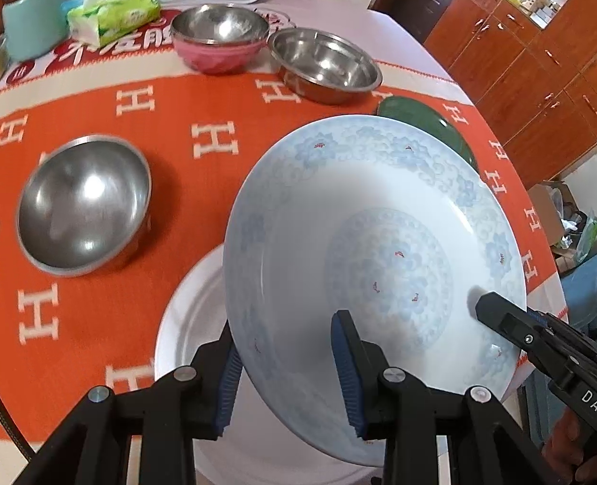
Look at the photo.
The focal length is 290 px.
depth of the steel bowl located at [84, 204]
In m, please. 0.182 m.
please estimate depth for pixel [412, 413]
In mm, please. 61 mm.
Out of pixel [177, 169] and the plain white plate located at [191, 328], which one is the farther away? Pixel [177, 169].
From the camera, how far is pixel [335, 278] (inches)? 5.5 in.
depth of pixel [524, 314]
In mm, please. 126 mm.
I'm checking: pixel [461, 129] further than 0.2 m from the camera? Yep.
